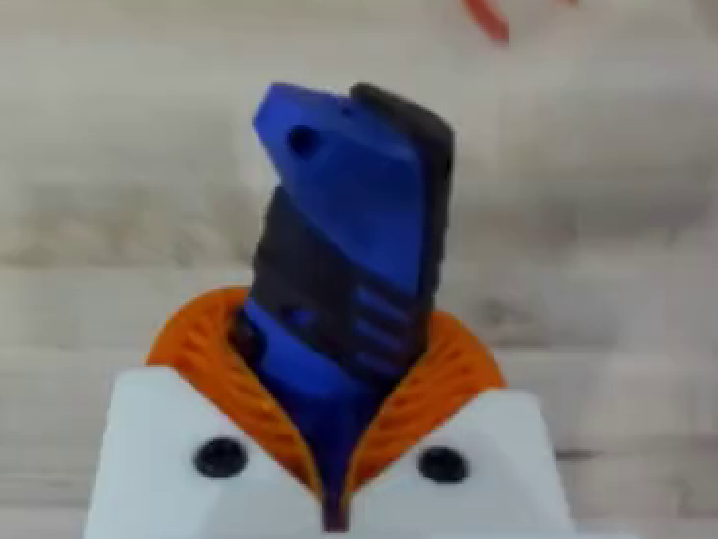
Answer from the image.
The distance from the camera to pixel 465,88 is 404 mm.
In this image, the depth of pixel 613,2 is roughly 403 mm.
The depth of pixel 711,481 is 409 mm.
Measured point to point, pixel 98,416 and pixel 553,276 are 271 mm apart.
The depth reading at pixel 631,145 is 406 mm.
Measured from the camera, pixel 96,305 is 403 mm away.
